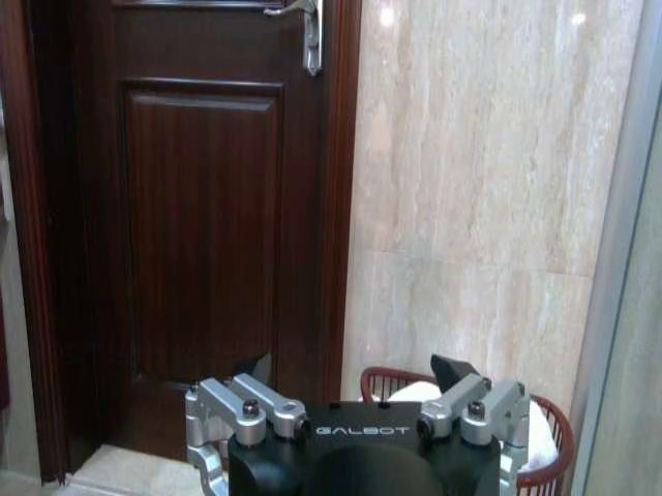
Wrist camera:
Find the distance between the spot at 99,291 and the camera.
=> 0.94 m
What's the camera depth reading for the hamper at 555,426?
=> 0.66 m
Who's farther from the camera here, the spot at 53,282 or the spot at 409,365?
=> The spot at 53,282
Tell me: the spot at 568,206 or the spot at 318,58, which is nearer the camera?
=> The spot at 568,206
